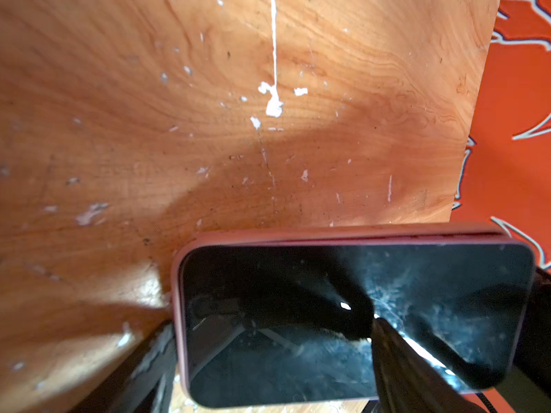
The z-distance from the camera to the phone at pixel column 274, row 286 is 9.0 cm.
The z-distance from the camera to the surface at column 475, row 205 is 55.3 cm.
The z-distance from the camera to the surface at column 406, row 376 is 6.9 cm.
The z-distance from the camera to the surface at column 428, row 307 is 10.1 cm.
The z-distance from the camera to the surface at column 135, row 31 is 6.7 cm.
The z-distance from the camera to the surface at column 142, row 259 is 8.3 cm.
